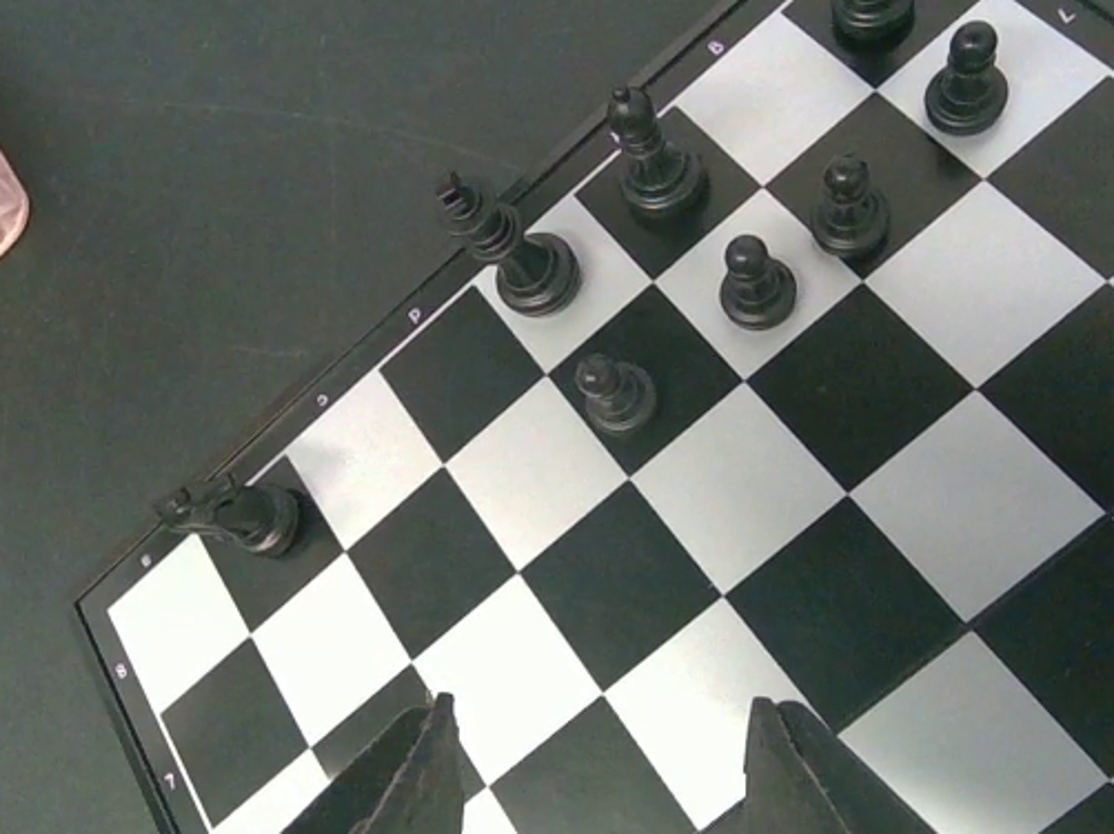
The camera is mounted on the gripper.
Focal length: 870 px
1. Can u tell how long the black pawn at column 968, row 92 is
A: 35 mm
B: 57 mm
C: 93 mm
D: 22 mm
D
